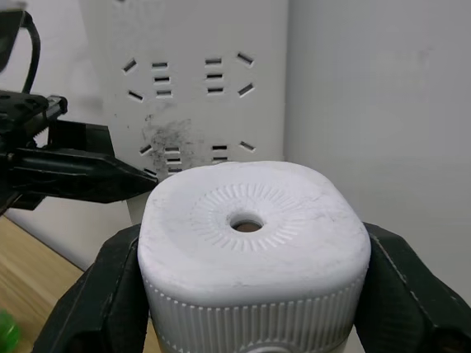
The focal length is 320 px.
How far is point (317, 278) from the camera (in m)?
0.065
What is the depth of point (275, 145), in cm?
16.0
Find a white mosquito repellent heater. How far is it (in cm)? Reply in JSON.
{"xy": [250, 237], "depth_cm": 7.7}
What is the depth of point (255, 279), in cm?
6.5
